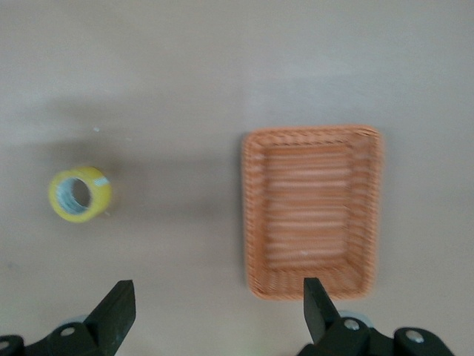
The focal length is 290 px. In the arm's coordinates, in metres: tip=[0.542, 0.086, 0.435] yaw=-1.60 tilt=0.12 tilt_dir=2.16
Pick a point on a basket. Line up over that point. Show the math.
Basket: at (312, 178)
Spot straight below the gripper: (251, 173)
Offset right in the image: about 0.120 m
Offset up in the image: about -0.018 m
Image right, in the arm's axes = (cos(yaw), sin(yaw)) = (cos(-1.60), sin(-1.60)) = (-0.029, -1.000)
Image up, in the arm's axes = (-sin(yaw), cos(yaw)) = (1.000, -0.029)
Move = offset right * image right + offset up * image up = 0.120 * (-0.029, -1.000) + (-0.018) * (1.000, -0.029) = (-0.021, -0.119) m
Goal = tip + move = (0.542, 0.086) + (-0.021, -0.119) = (0.521, -0.033) m
Distance to move = sqrt((-0.021)^2 + (-0.119)^2) = 0.121 m
Lined up before the move (within 0.02 m)? 0.121 >= 0.02, so no
